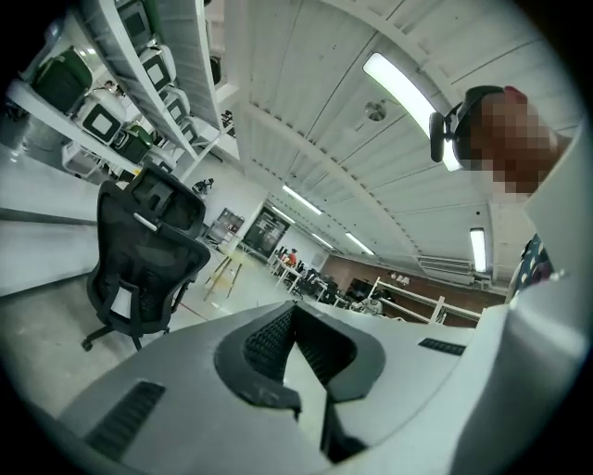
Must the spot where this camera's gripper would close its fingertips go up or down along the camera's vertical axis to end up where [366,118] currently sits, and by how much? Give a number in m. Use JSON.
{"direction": "up", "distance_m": 1.229}

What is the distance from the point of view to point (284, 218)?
5.061 meters

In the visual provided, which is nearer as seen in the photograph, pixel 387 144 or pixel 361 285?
pixel 387 144

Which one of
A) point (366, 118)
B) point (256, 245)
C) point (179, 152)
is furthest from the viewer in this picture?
point (256, 245)

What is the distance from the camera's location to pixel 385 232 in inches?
127.21

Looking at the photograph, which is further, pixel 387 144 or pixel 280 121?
pixel 280 121

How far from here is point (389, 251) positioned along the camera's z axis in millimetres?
3833

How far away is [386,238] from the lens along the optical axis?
3.466m

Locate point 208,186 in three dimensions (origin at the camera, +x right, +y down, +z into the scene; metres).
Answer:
(-2.847, -1.608, 3.990)

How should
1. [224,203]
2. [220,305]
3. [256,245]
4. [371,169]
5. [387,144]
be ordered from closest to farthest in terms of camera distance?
[387,144]
[220,305]
[371,169]
[224,203]
[256,245]

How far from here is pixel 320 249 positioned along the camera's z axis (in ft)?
17.202

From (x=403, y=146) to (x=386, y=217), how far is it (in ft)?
5.402

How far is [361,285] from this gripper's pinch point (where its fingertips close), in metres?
5.335

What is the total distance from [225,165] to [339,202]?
3.845 metres

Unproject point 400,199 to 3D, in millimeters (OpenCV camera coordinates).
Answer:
(1852, -628, 2107)

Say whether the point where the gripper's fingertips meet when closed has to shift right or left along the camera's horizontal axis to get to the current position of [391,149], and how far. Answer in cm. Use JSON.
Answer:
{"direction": "right", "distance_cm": 124.8}

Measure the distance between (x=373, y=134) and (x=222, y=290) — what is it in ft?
10.755

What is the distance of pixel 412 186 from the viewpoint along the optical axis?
1711 millimetres

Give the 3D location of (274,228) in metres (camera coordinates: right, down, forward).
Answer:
(-0.786, -0.241, 5.032)

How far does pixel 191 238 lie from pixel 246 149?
12.201ft

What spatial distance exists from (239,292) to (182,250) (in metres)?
2.415

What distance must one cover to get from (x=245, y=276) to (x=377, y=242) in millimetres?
4056

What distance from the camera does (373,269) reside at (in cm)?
468.7

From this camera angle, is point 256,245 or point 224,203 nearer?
point 224,203

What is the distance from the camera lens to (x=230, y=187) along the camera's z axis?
13.877 feet

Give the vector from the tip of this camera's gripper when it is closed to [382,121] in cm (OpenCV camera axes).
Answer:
(100.1, -138.6, 110.9)

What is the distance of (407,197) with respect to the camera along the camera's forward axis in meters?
1.960
